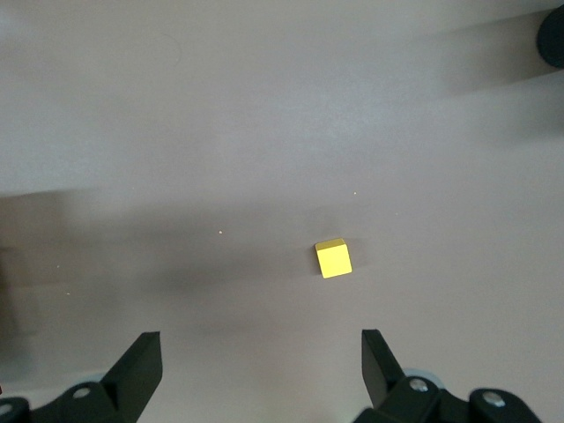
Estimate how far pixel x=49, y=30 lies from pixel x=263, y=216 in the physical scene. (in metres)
around 0.468 metres
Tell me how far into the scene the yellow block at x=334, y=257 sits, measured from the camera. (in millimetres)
around 557 millimetres
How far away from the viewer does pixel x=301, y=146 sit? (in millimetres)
around 576 millimetres
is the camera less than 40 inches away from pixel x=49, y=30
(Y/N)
Y
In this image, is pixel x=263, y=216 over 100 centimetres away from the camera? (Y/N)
N
